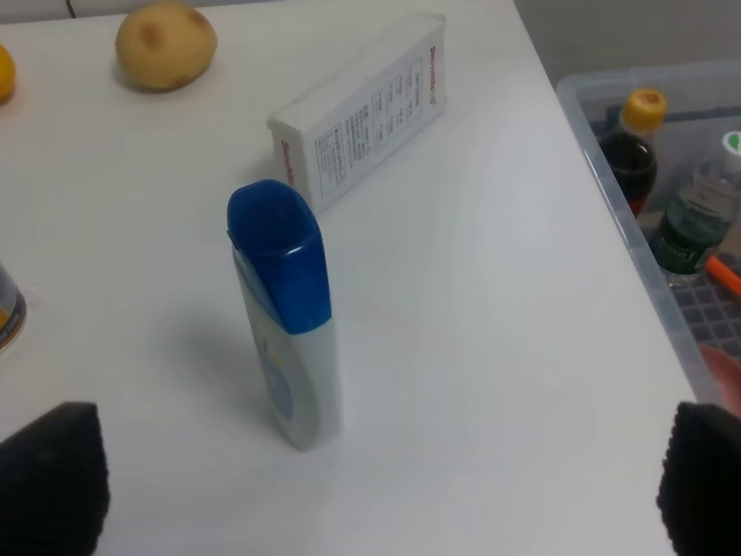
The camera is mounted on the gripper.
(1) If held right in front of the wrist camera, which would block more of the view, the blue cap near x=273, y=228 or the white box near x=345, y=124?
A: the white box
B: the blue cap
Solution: A
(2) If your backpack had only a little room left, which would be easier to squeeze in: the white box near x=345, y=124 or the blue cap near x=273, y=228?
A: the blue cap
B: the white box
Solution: A
